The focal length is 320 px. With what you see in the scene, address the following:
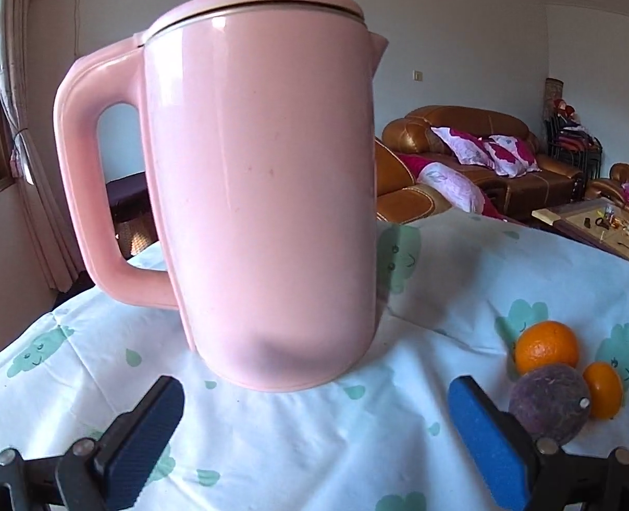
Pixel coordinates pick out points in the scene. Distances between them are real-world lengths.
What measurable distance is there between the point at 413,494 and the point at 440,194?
1074 mm

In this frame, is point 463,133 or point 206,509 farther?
point 463,133

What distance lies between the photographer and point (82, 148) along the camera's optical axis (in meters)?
0.135

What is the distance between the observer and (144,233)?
1551 millimetres

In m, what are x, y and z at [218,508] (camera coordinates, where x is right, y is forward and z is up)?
(-0.047, 0.112, -0.120)

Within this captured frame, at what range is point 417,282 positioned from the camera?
23.7cm

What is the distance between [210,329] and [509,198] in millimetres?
2258

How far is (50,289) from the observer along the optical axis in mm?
1482

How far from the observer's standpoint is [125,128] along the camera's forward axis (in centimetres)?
172.6

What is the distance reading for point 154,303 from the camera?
18.9cm

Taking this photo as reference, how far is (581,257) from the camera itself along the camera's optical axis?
194 mm

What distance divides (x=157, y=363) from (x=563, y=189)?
3275 millimetres

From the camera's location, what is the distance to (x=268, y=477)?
5.16 inches

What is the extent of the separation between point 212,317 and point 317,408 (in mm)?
80

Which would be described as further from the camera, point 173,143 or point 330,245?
point 330,245

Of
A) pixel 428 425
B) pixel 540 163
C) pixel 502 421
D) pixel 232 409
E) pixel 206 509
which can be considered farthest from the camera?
pixel 540 163

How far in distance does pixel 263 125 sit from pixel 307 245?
0.198 ft

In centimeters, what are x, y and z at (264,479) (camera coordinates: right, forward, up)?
(-2.5, 13.0, -11.1)

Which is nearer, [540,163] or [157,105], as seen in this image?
[157,105]

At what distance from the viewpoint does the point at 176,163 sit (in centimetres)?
13.2

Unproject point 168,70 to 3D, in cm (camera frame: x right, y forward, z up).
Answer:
(-6.3, 11.2, 8.2)

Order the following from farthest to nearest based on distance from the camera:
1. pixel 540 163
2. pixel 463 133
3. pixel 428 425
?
pixel 540 163 → pixel 463 133 → pixel 428 425

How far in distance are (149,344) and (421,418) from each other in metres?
0.187
